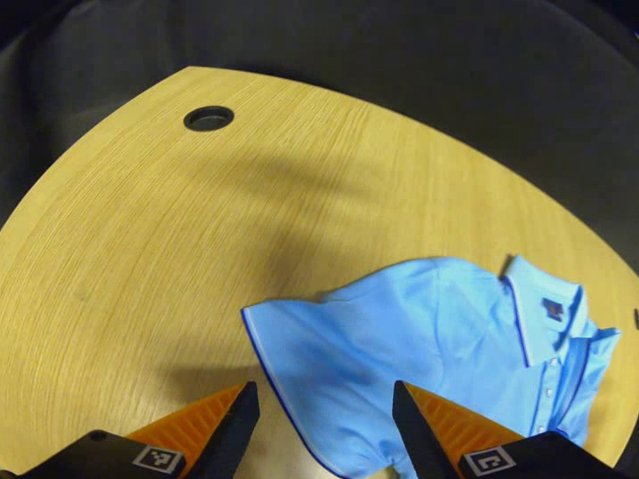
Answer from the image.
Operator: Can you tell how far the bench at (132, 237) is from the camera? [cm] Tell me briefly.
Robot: About 18.3cm from the camera.
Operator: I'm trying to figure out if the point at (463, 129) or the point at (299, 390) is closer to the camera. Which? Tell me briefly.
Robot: Closer: the point at (299, 390)
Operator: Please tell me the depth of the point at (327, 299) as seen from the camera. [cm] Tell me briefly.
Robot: Roughly 19.8cm.
